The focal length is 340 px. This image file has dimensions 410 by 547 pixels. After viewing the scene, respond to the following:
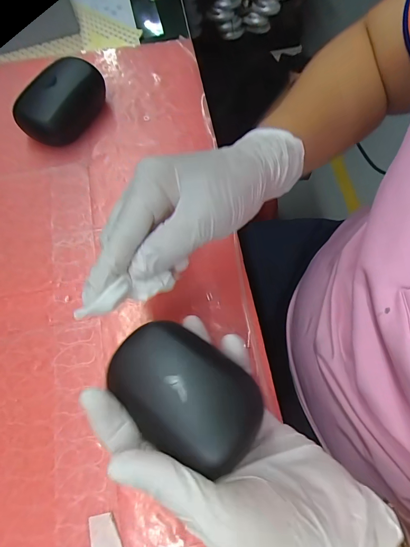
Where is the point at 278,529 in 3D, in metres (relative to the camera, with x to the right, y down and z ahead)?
(0.031, 0.108, 0.141)

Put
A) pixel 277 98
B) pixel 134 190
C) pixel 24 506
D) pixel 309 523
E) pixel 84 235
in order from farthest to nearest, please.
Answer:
pixel 277 98
pixel 84 235
pixel 24 506
pixel 134 190
pixel 309 523

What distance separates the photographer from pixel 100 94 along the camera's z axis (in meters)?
0.316

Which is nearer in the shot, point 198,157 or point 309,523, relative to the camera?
point 309,523

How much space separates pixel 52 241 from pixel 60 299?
0.052 metres

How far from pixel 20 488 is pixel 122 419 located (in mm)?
110

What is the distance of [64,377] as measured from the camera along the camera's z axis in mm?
240

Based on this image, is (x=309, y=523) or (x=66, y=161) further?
(x=66, y=161)

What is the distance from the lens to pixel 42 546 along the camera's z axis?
20.5 cm

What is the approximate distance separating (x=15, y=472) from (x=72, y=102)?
294mm

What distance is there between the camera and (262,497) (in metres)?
0.149

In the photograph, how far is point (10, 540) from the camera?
0.675 ft

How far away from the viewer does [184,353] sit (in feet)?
0.601

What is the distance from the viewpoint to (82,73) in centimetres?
30.3

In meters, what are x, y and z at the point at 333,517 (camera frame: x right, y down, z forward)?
(0.059, 0.113, 0.155)

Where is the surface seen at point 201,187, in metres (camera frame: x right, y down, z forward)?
(-0.002, -0.046, 0.181)

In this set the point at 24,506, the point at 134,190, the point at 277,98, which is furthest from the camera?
the point at 277,98

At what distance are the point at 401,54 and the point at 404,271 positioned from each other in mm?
212

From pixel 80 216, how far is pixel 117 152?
0.236ft

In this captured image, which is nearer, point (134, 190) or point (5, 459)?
point (134, 190)

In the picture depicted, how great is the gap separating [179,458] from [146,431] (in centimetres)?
2.2

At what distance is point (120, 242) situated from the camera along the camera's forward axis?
0.177m

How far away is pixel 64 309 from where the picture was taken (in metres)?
0.260
